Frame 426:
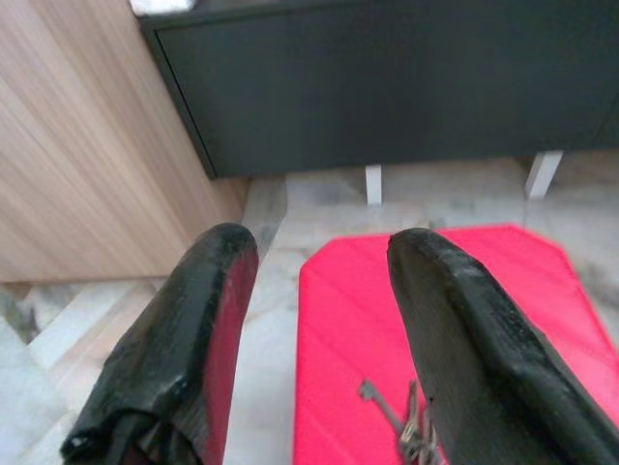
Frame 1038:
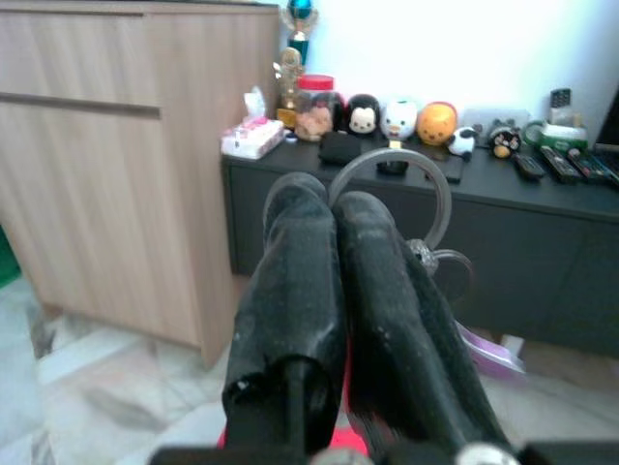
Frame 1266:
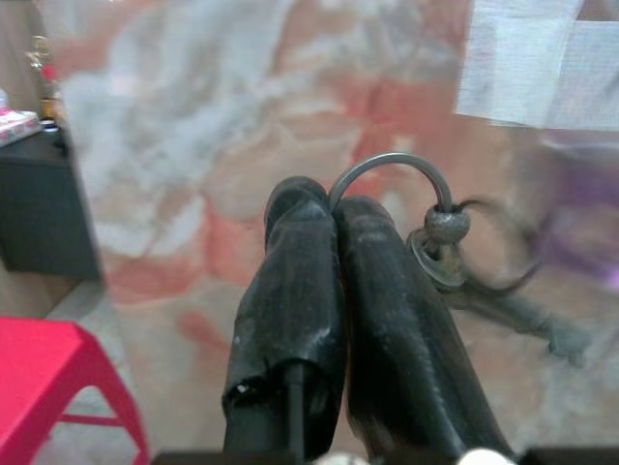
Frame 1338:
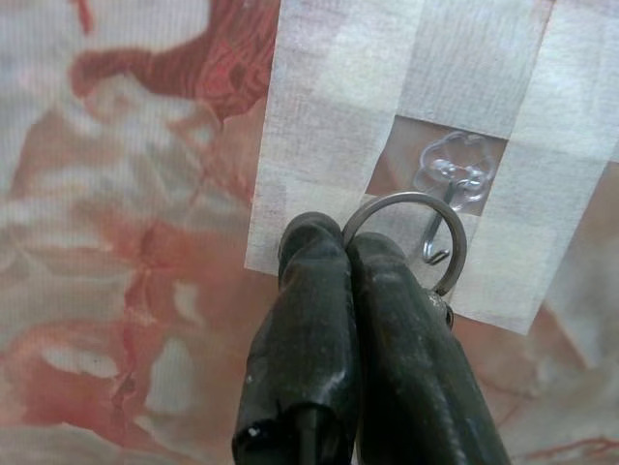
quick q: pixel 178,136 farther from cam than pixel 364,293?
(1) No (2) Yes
(2) Yes
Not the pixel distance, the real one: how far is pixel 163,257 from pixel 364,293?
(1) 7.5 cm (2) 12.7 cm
(1) 7.5 cm
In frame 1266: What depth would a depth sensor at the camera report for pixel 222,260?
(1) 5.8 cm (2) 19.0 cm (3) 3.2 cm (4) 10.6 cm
(2) 19.0 cm
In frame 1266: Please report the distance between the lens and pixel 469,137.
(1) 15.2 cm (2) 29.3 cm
(1) 15.2 cm
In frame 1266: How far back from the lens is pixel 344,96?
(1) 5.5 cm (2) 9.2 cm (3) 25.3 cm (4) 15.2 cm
(4) 15.2 cm
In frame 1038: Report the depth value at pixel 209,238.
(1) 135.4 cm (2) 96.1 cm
(2) 96.1 cm
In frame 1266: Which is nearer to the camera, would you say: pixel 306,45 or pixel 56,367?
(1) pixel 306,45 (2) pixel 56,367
(1) pixel 306,45
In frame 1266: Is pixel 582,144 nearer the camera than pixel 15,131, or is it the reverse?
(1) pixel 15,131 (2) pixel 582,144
(2) pixel 582,144
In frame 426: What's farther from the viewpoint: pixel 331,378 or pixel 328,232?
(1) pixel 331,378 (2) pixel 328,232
(2) pixel 328,232
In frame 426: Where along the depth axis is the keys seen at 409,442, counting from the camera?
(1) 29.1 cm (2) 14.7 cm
(1) 29.1 cm
